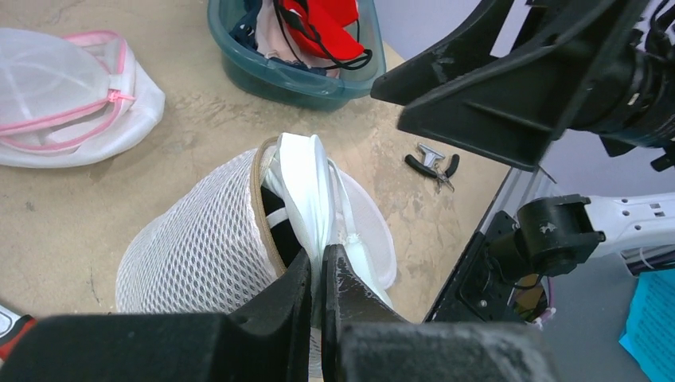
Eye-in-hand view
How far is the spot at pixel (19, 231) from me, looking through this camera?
29.7 cm.
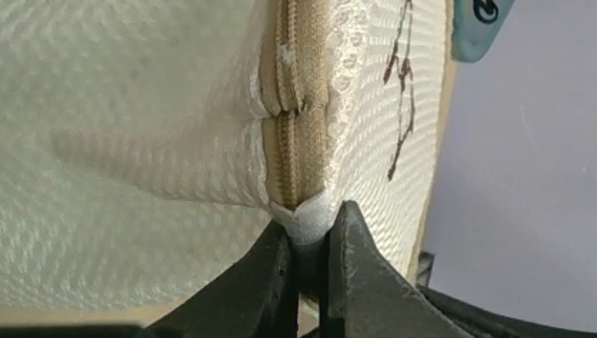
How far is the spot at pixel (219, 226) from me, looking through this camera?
15.0 cm.
